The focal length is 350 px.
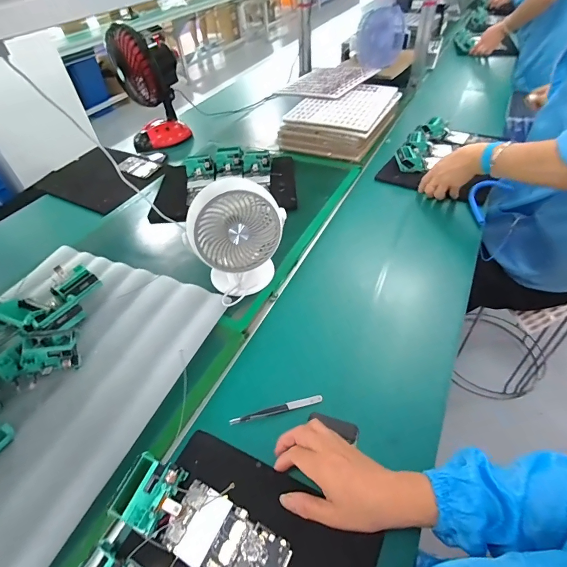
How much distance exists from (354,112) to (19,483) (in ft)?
3.398

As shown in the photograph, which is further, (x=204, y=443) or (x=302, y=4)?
(x=302, y=4)

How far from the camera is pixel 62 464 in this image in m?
0.438

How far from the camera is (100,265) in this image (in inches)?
26.43

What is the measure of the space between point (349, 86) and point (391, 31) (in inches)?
14.59

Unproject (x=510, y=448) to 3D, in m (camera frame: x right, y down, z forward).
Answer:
(0.784, 0.568, 1.212)

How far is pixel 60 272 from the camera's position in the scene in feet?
2.010

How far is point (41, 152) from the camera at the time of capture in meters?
1.541

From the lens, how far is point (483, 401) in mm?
1260

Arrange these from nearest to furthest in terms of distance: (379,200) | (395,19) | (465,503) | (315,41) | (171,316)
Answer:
(465,503), (171,316), (379,200), (395,19), (315,41)

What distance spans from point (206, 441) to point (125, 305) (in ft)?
0.953

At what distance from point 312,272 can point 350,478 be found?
0.474 metres

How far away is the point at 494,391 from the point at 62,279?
1353 millimetres

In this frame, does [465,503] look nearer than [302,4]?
Yes

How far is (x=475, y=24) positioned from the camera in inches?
74.65

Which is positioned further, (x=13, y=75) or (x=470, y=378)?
(x=13, y=75)

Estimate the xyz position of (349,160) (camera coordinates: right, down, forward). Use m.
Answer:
(0.176, -0.328, 0.934)

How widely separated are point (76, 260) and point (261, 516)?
55.1 cm

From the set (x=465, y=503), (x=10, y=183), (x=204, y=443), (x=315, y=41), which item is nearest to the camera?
(x=465, y=503)

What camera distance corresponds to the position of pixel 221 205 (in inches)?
19.55

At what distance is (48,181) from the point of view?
0.988m

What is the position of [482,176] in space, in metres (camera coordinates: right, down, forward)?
(0.402, -0.217, 0.713)

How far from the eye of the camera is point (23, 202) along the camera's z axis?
144.5 cm
